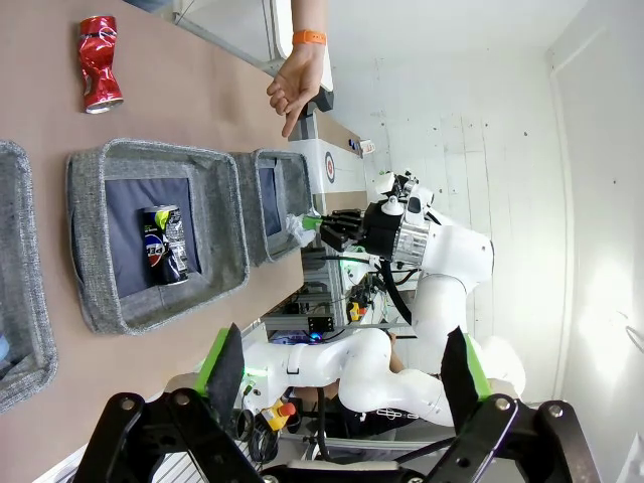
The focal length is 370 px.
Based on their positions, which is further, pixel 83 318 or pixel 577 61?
pixel 577 61

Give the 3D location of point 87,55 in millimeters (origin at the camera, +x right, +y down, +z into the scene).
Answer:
(-294, -235, 338)

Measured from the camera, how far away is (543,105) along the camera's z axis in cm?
272.5

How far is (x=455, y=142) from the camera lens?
3.066 m

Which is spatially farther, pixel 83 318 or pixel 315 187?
pixel 315 187

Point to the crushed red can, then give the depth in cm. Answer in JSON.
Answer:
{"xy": [99, 62], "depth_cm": 35.0}

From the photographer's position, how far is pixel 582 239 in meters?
2.608

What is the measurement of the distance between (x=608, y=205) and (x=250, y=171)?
2.704 metres

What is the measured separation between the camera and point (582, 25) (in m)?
1.896

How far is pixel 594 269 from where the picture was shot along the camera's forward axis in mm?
2431

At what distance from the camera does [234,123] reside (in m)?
0.743

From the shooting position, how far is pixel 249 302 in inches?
29.96

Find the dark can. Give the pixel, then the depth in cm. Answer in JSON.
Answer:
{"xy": [166, 245], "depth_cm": 47.5}

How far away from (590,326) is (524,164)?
1545 millimetres

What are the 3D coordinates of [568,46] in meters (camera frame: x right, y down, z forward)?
(2.001, -1.650, 2.220)

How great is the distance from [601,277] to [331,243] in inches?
108.58

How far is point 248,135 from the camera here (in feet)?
2.603

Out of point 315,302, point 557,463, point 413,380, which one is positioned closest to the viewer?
point 557,463

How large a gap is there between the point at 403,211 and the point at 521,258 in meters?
2.945
